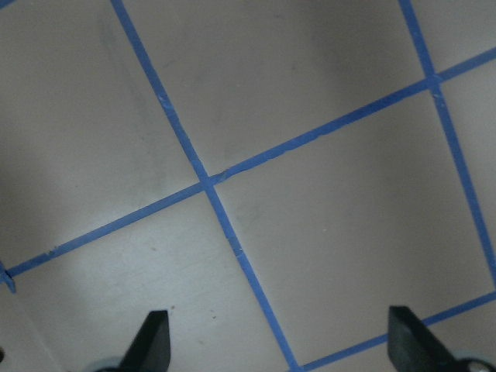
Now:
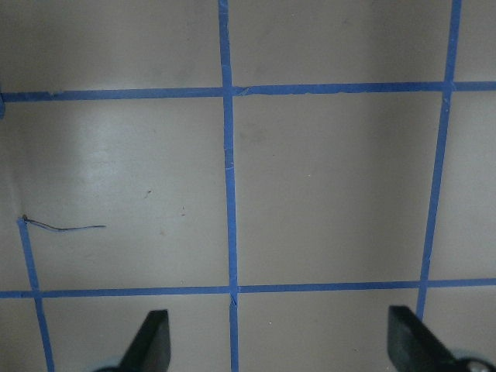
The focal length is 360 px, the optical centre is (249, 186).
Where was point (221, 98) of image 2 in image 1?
[203, 192]
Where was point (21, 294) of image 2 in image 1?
out of view
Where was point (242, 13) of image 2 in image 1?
[188, 105]
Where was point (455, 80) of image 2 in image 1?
[437, 71]
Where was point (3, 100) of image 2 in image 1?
[10, 276]
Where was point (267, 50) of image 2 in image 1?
[228, 129]
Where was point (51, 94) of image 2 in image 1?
[48, 253]
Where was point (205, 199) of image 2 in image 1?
[230, 294]
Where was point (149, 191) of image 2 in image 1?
[173, 307]
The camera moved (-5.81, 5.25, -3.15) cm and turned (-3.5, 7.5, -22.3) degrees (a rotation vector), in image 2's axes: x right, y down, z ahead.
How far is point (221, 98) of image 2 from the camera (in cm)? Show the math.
In image 1: (203, 192)
Lens distortion: small
With the camera's turn undone = (203, 192) rotated by (3.5, -7.5, 22.3) degrees = (161, 143)
Parallax in x = 161 - 221 = -60 px
Pixels from centre = 161 - 249 = -88 px
Depth = (focal length × move right - pixels from centre × move ahead) / parallax = (360 × (-5.81) - (-88) × (-3.15)) / (-60) = (-2091.6 - 277.2) / (-60) = -2368.8 / (-60) = 39.5 cm
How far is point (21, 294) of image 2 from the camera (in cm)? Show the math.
In image 1: out of view, so can't triangulate
Depth ≈ 45.2 cm
